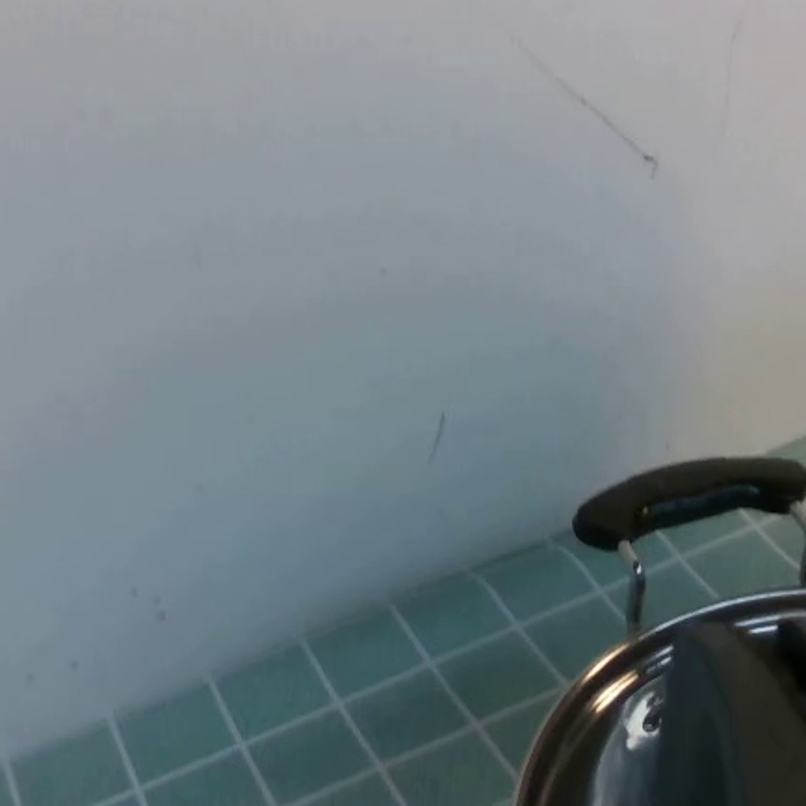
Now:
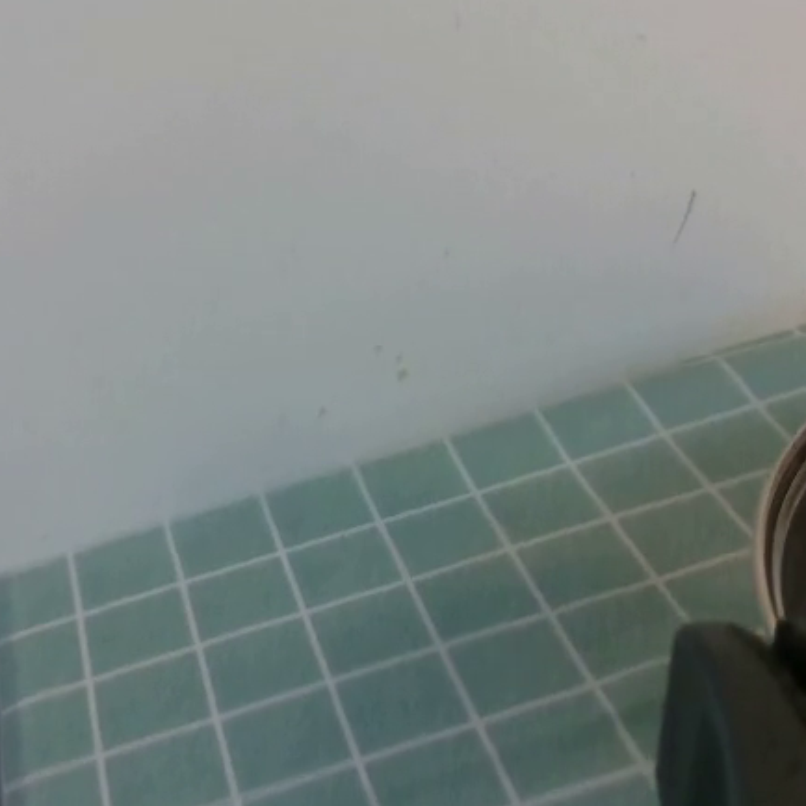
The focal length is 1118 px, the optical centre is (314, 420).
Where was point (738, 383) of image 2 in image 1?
[497, 603]
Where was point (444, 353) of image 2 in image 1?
[201, 596]
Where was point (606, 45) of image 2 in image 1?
[342, 295]
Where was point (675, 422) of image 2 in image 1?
[440, 650]
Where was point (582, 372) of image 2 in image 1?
[345, 601]
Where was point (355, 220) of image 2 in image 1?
[95, 472]
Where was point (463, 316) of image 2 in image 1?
[218, 558]
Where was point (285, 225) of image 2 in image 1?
[16, 483]
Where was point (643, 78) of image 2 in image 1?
[381, 323]
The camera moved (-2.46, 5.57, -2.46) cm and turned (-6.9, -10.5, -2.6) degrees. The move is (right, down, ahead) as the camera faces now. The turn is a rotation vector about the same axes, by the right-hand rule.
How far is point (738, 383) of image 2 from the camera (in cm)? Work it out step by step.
Same point in image 1: (497, 603)
Lens distortion: small
Corrected for the turn = (497, 603) rotated by (6.9, 10.5, 2.6) degrees = (707, 485)
Shift in y = 485 - 383 = 102 px
Pixels from centre = 485 - 420 = 65 px
Depth = (focal length * move down - pixels from centre * move ahead) / shift = (1118 * 5.57 - 65 * (-2.46)) / 102 = (6227.26 - (-159.9)) / 102 = 6387.16 / 102 = 62.6 cm
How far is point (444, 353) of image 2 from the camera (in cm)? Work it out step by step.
Same point in image 1: (201, 596)
Lens distortion: small
Corrected for the turn = (201, 596) rotated by (6.9, 10.5, 2.6) degrees = (402, 459)
Shift in y = 459 - 353 = 106 px
Pixels from centre = 459 - 420 = 39 px
Depth = (focal length * move down - pixels from centre * move ahead) / shift = (1118 * 5.57 - 39 * (-2.46)) / 106 = (6227.26 - (-95.94)) / 106 = 6323.2 / 106 = 59.7 cm
